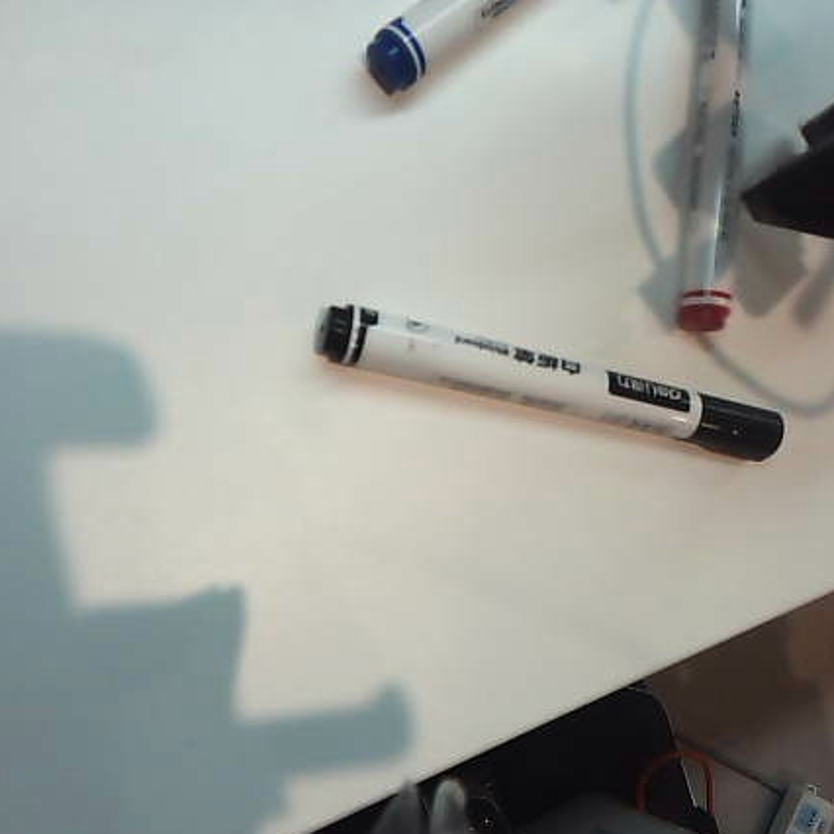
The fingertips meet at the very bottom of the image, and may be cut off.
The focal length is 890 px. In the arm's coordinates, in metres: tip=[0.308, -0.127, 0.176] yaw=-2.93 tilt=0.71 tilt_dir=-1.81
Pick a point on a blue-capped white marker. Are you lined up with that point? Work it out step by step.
Blue-capped white marker: pixel (437, 34)
Where the gripper would land if lowered straight down: (274, 676)
Gap right in the picture ~ 0.031 m
Gap up in the picture ~ 0.174 m
Picture right, in the arm's axes = (cos(yaw), sin(yaw)) = (cos(-2.93), sin(-2.93)) = (-0.978, -0.210)
Picture up, in the arm's axes = (-sin(yaw), cos(yaw)) = (0.210, -0.978)
Move = gap right * picture right + gap up * picture up = 0.031 * (-0.978, -0.210) + 0.174 * (0.210, -0.978) = (0.006, -0.177) m
Target = tip + move = (0.308, -0.127) + (0.006, -0.177) = (0.314, -0.304) m
Length of the move = sqrt(0.006**2 + (-0.177)**2) = 0.177 m
Lined up (within 0.02 m)? 0.177 >= 0.02, so no
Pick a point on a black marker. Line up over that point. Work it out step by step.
Black marker: pixel (363, 337)
Where the gripper would land if lowered straight down: (274, 676)
Gap right in the picture ~ 0.015 m
Gap up in the picture ~ 0.087 m
Picture right, in the arm's axes = (cos(yaw), sin(yaw)) = (cos(-2.93), sin(-2.93)) = (-0.978, -0.210)
Picture up, in the arm's axes = (-sin(yaw), cos(yaw)) = (0.210, -0.978)
Move = gap right * picture right + gap up * picture up = 0.015 * (-0.978, -0.210) + 0.087 * (0.210, -0.978) = (0.004, -0.088) m
Target = tip + move = (0.308, -0.127) + (0.004, -0.088) = (0.312, -0.215) m
Length of the move = sqrt(0.004**2 + (-0.088)**2) = 0.088 m
Lined up before the move (within 0.02 m)? 0.088 >= 0.02, so no
